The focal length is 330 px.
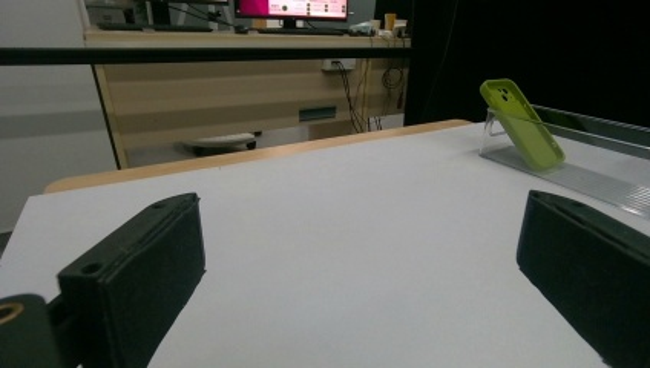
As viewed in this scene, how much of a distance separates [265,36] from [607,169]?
4.358 feet

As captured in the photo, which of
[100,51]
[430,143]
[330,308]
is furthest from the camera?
[100,51]

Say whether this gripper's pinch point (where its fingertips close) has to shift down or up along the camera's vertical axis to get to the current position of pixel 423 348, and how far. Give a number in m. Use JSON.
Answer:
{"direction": "down", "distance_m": 0.092}

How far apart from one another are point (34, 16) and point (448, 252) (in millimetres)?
1324

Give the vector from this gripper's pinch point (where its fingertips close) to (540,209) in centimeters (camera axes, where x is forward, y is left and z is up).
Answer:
(-2.6, -4.7, 0.1)

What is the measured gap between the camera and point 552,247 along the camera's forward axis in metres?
0.084

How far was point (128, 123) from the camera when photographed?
1272 mm

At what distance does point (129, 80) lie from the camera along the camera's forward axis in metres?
1.211

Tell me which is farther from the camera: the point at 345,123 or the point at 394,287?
the point at 345,123

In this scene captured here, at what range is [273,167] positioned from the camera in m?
0.441

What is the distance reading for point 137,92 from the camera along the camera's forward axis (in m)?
1.242

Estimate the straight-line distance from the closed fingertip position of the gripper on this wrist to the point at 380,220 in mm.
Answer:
227

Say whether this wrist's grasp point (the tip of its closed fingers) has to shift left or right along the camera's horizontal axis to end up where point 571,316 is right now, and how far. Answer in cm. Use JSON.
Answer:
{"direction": "right", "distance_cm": 5.0}

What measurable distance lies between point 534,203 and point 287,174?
0.353m

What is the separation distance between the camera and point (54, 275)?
246 millimetres

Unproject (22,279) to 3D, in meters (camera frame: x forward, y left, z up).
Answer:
(0.240, 0.221, -0.070)

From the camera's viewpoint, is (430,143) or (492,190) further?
(430,143)

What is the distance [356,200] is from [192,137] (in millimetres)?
1228

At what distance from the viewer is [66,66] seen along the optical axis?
3.563 feet

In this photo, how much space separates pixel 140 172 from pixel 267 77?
3.635ft

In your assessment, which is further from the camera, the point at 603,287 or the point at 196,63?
the point at 196,63

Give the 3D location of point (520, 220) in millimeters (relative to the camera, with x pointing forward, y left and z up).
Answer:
(342, -202, -37)

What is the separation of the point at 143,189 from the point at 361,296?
0.278 meters

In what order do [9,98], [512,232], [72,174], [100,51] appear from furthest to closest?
[72,174] > [9,98] > [100,51] > [512,232]

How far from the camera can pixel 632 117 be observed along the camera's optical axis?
0.878 metres

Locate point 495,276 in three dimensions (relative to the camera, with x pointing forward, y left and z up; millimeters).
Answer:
(261, -134, -73)

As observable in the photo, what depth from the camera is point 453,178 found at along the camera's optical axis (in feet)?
1.411
